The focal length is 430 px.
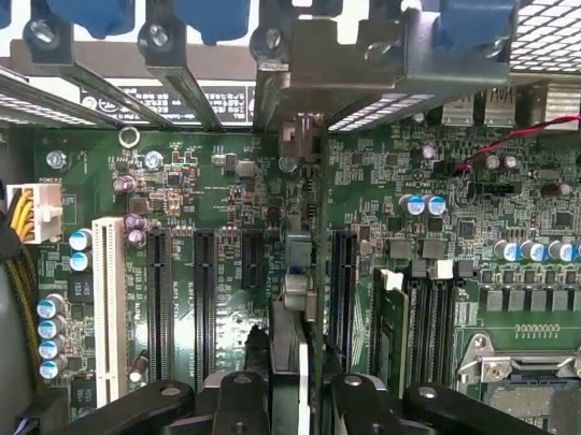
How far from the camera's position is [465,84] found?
8.2cm

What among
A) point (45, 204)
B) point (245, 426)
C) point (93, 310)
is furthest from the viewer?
point (93, 310)

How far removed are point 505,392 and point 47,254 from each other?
0.22 meters

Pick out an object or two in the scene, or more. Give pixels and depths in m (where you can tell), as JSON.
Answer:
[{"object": "motherboard", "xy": [228, 200], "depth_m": 0.185}, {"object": "gpu", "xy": [291, 356]}]

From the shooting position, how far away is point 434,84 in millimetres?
83

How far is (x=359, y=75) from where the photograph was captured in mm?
81

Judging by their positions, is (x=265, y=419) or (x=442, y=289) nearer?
(x=265, y=419)

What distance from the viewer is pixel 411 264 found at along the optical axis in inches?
7.08

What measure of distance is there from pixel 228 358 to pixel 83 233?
84 mm

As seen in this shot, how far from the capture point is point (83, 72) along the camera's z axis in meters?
0.08

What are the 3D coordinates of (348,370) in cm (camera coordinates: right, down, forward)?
(2.6, 6.9, 19.2)

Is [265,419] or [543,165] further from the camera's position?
[543,165]

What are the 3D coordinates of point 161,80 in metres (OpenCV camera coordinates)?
(-0.027, -0.028, 0.086)

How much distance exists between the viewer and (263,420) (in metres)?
0.09

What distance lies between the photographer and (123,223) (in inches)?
6.93

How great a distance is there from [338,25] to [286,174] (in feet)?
0.37

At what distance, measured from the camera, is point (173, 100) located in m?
0.18

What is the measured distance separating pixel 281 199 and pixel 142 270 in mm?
69
